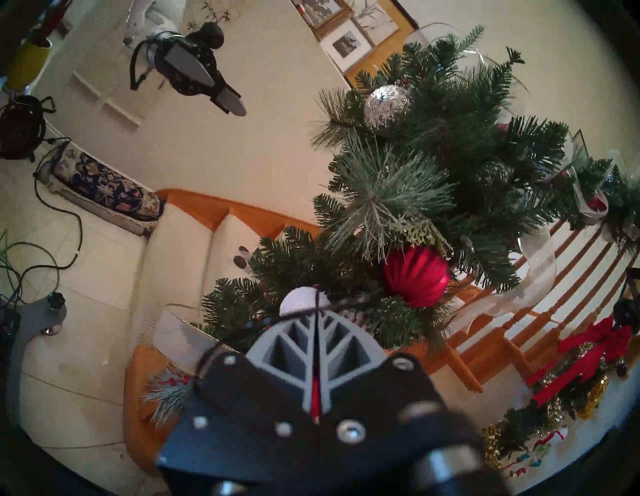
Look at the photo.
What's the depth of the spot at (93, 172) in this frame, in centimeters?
Approximately 111.0 centimeters
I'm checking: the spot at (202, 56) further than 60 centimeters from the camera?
No
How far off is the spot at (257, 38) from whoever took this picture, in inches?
Approximately 45.4 inches
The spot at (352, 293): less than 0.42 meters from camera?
Yes
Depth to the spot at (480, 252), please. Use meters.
Approximately 0.254 meters
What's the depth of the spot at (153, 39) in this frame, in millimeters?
Approximately 314 millimeters
